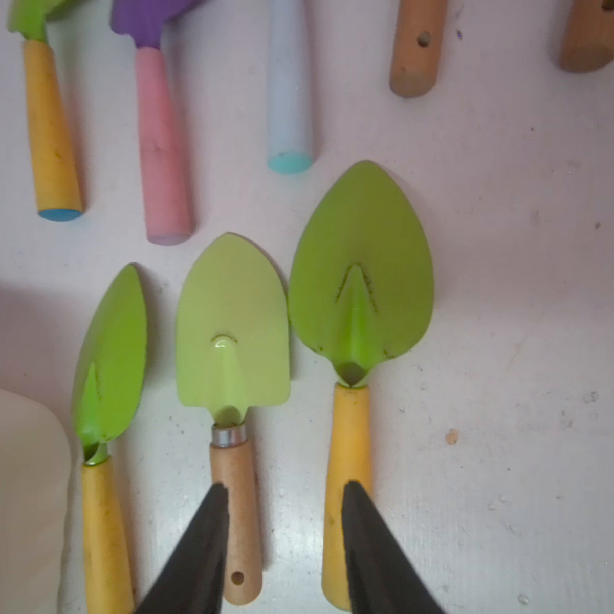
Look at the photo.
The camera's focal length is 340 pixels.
What is the full left/right, up/down, forward/back move of the jaws toward the handle at 103,535 in centimetres? Tell me briefly.
10.6 centimetres left, 11.4 centimetres down and 6.0 centimetres forward.
Closer to the jaws, the lime shovel at 363,263 or is it the blade at 110,367? Tell me briefly.
closer: the lime shovel
